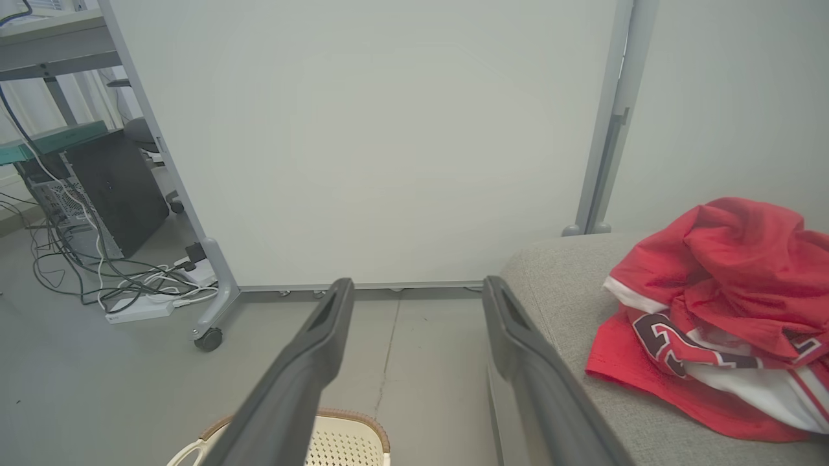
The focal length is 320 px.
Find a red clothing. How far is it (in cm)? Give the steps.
Position in the image: (719, 310)
Edge pixels: (707, 203), (707, 426)
Size in the image = 426 - 203 = 223 px
True size ≈ 17.4 cm
Distance from the camera = focal length · true size / size in the image = 320 · 17.4 / 223 = 25.0 cm
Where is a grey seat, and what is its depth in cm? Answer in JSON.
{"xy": [557, 284], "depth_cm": 40.2}
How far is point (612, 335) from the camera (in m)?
0.289
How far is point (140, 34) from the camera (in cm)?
60.0
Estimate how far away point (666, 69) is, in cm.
59.8
